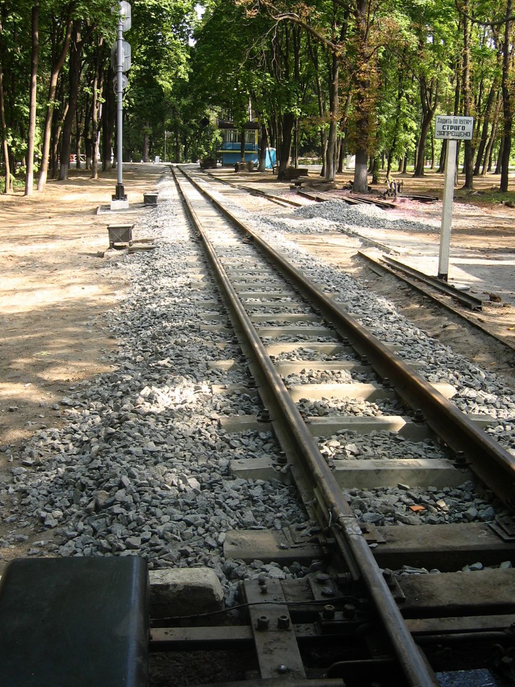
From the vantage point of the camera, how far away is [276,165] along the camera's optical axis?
2614 inches

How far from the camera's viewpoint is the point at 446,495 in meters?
4.21

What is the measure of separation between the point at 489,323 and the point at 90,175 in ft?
128

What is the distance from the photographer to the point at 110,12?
23927 mm

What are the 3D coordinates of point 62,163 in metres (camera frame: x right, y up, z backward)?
(-9.62, 8.88, -37.42)

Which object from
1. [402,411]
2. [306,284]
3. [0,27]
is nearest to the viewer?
[402,411]

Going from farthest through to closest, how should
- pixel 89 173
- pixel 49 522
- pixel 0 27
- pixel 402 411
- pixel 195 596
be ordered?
pixel 89 173 > pixel 0 27 > pixel 402 411 > pixel 49 522 > pixel 195 596

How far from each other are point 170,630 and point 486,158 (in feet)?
188

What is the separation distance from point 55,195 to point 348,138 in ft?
36.9

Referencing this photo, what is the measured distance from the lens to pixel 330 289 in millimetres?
10091

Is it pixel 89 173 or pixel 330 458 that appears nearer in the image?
pixel 330 458

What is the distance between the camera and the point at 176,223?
1827 cm

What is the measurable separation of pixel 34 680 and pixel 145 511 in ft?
6.24

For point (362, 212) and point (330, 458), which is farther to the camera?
point (362, 212)

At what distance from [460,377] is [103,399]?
290cm

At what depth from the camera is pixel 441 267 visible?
11.2 meters

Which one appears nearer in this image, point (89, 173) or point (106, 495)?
point (106, 495)

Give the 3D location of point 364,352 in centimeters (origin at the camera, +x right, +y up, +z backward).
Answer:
(95, -8, -684)

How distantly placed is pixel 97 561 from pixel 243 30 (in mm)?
37845

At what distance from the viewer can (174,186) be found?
37411 millimetres

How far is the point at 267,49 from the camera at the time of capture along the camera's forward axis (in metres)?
34.0

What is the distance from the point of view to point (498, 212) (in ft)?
84.4

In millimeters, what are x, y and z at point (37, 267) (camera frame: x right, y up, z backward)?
(-3553, 1220, -12275)
